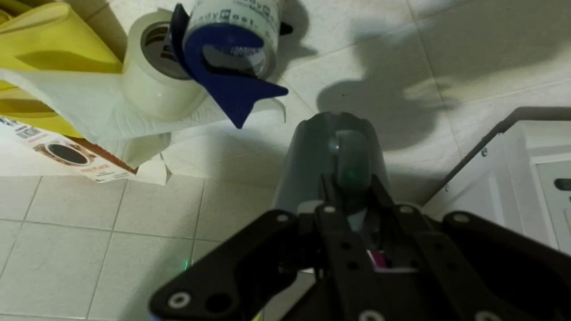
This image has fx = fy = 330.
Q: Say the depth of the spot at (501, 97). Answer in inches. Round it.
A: 11in
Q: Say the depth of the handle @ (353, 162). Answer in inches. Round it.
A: 6in
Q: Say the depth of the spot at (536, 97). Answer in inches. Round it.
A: 11in
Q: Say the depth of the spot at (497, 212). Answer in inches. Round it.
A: 11in
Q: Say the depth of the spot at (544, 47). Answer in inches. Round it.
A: 9in
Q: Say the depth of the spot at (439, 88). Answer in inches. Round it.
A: 11in
